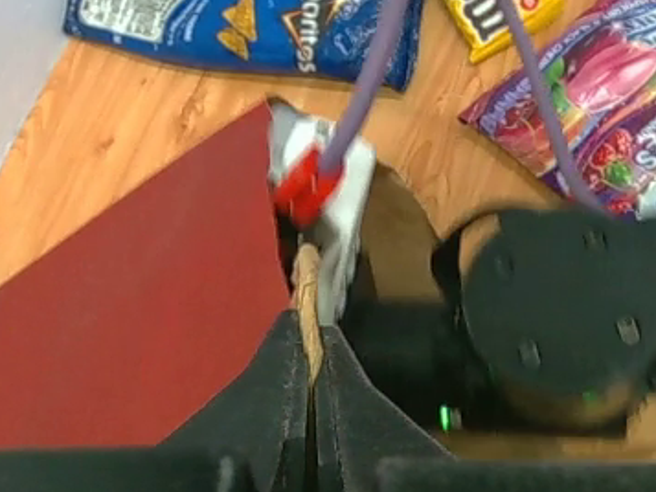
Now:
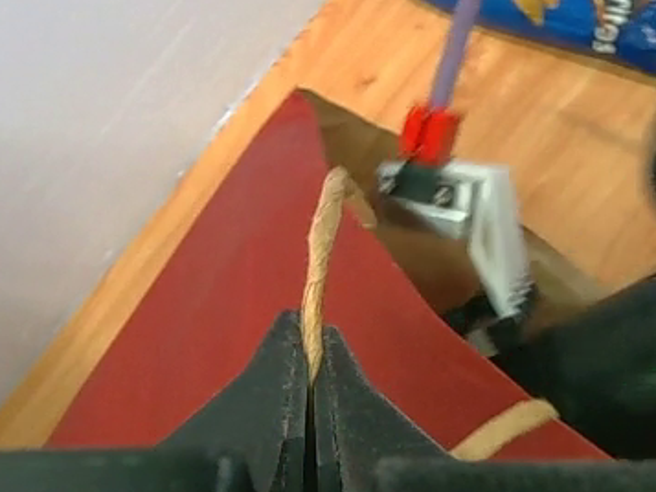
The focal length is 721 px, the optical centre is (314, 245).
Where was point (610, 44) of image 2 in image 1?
[311, 63]
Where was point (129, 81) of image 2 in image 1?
out of view
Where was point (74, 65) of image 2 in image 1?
out of view
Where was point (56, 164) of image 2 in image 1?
out of view
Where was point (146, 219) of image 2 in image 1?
out of view
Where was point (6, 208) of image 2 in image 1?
out of view
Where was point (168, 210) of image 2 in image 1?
out of view
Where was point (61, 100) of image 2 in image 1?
out of view
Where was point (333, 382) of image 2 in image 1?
on the gripper
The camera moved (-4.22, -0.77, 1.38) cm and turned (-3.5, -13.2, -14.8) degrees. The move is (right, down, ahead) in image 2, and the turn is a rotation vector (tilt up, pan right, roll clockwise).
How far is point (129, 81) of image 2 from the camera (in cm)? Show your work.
In image 1: out of view, so can't triangulate
Depth by eye ≈ 50.6 cm
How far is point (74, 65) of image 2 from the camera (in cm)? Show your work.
In image 1: out of view, so can't triangulate
Depth by eye ≈ 47.2 cm
